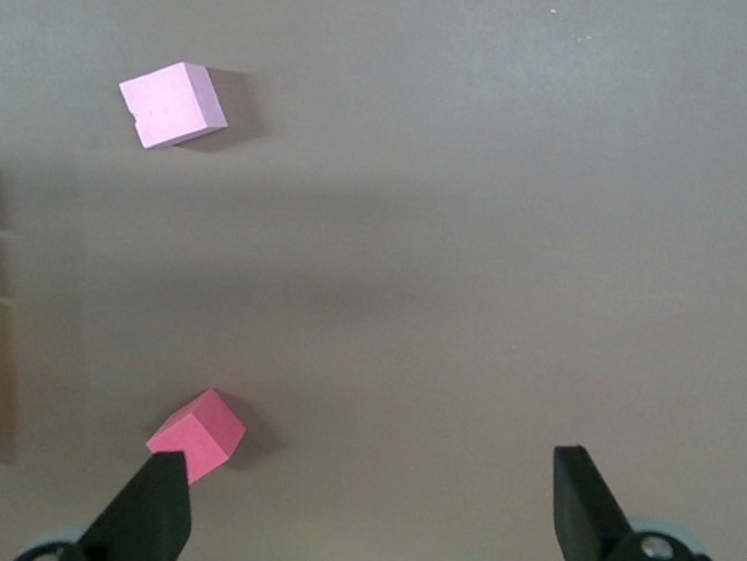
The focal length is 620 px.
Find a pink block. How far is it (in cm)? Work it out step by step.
Position in the image: (204, 428)
Endpoints: (175, 412), (225, 462)
Apparent span = √((225 − 175)² + (462 − 412)²) = 71 px
True span ≈ 7.0 cm
Distance = focal length × true span ÷ apparent span = 620 × 7.0 ÷ 71 = 61.1 cm
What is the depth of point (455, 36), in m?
0.58
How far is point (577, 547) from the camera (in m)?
0.13
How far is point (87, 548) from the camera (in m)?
0.11
